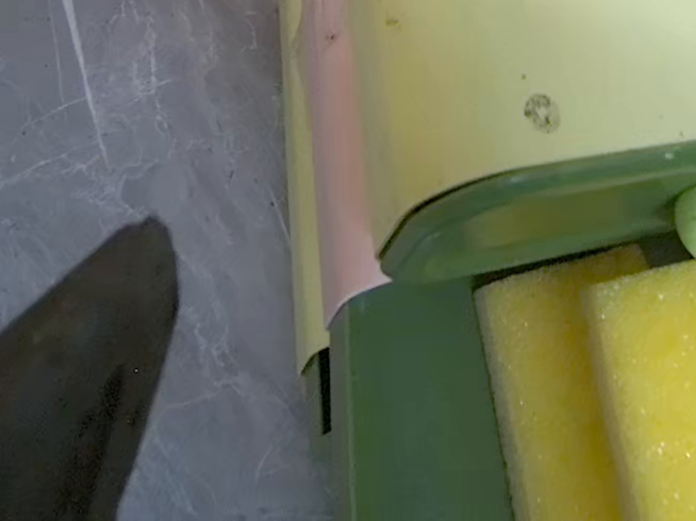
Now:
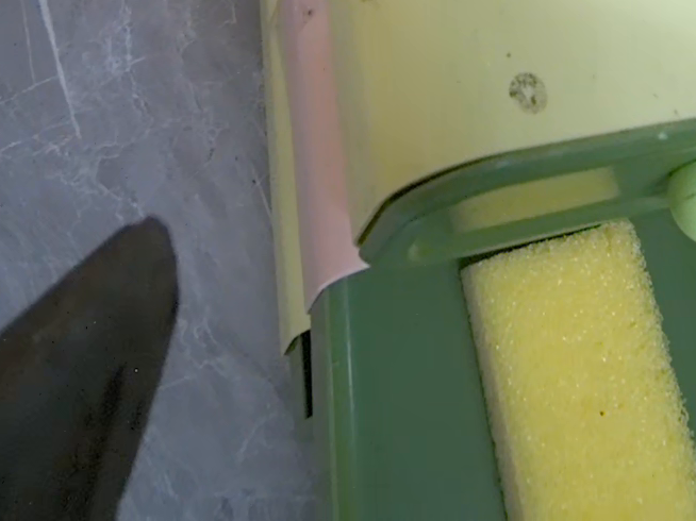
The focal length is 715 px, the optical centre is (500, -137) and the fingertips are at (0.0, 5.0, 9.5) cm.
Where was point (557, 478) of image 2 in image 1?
[568, 498]
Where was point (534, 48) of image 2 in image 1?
[548, 70]
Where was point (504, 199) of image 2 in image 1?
[518, 215]
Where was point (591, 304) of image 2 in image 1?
[601, 327]
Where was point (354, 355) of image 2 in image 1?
[371, 369]
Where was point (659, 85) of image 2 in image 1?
[666, 108]
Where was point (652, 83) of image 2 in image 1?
[660, 105]
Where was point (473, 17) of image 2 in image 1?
[490, 41]
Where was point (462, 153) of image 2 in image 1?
[478, 169]
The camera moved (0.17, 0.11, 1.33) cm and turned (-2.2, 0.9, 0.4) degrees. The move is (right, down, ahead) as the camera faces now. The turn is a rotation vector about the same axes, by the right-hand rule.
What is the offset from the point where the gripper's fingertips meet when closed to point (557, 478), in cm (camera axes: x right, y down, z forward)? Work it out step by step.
Same point in image 1: (568, 498)
Lens distortion: small
Corrected for the turn = (568, 498) rotated by (2.2, -0.9, -0.4) degrees = (559, 449)
Disparity in y = 449 − 478 = -29 px
Pixels from centre = 449 − (-137) = 586 px
Depth = (focal length × move down − pixels from centre × move ahead) / disparity = (715 × 0.11 − 586 × 1.33) / (-29) = (78.65 − 779.38) / (-29) = -700.73 / (-29) = 24.2 cm
Right of the camera ≈ 1.9 cm
Down from the camera ≈ 19.6 cm
Offset = (right, down, depth) − fingertips = (1.9, 19.6, 24.2) − (0.0, 5.0, 9.5) = (1.9, 14.6, 14.7) cm
Between the fingers? no
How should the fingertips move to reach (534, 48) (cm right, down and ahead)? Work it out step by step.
Same point in image 1: (548, 70)
Lens distortion: small
Corrected for the turn = (548, 70) rotated by (2.2, -0.9, -0.4) degrees = (538, 40)
Disparity in y = 40 − 48 = -8 px, too small to triangulate
Estimated depth ≈ 17.5 cm
Right of the camera ≈ 0.8 cm
Down from the camera ≈ 4.2 cm
Offset = (right, down, depth) − fingertips = (0.8, 4.2, 17.5) − (0.0, 5.0, 9.5) = (0.8, -0.8, 8.0) cm
Between the fingers? no
